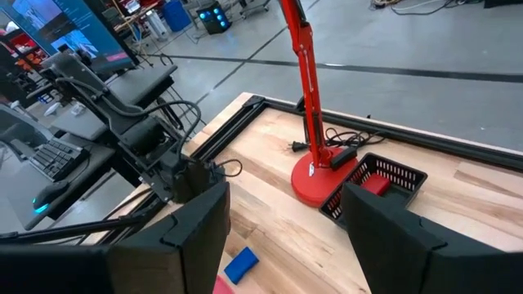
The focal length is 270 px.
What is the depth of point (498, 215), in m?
0.395
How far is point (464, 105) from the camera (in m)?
1.630
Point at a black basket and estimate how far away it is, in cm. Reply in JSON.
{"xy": [407, 178], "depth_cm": 46.6}
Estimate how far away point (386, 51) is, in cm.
240.1
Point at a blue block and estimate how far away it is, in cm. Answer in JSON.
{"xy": [243, 261], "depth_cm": 50.1}
